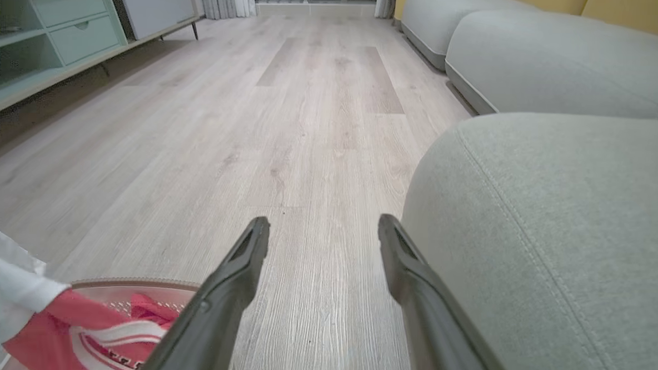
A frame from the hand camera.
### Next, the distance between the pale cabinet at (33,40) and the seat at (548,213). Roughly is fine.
Approx. 1794 mm.

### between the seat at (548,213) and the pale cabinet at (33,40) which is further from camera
The pale cabinet.

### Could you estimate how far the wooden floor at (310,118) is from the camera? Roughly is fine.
Approx. 1204 mm.

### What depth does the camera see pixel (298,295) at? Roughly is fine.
Approx. 563 mm.

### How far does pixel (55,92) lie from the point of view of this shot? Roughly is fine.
Approx. 1455 mm.

